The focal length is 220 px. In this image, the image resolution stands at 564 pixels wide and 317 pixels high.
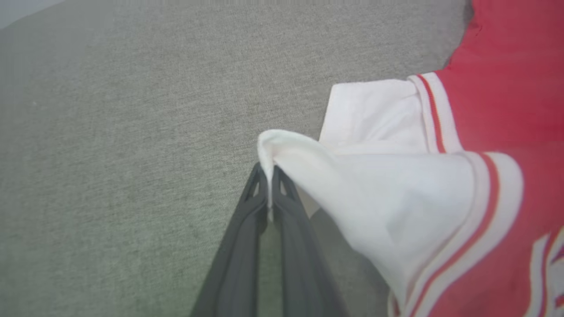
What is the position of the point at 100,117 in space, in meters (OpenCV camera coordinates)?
(-0.128, -0.025, 0.148)

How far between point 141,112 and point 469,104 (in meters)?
0.215

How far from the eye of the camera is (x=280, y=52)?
0.546 feet

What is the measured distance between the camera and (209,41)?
180mm

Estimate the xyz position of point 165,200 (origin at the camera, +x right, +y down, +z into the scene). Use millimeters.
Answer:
(-65, 27, 120)

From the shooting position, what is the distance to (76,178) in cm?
12.8

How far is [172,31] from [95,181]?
0.145 m

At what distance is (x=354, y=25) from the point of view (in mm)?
176

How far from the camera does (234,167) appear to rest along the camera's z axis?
126 mm

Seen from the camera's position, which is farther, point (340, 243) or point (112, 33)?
point (112, 33)

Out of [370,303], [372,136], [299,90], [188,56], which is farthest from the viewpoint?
[188,56]

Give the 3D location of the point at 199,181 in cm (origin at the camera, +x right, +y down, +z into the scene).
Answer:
(-4.7, 1.7, 12.4)

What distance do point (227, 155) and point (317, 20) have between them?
0.142 m

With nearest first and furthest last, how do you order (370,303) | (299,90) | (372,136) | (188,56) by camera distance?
(370,303) → (372,136) → (299,90) → (188,56)

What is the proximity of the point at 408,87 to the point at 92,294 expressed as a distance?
21.3 cm

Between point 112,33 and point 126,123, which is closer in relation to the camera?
point 126,123

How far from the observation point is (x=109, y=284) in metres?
0.104

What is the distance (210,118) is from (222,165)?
36 millimetres

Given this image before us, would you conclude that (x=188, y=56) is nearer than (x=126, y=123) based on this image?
No

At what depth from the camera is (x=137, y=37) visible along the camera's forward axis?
0.195 m

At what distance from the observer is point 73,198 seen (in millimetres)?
123

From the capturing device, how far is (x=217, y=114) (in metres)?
0.143

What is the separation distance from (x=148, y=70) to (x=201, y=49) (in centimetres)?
4.5
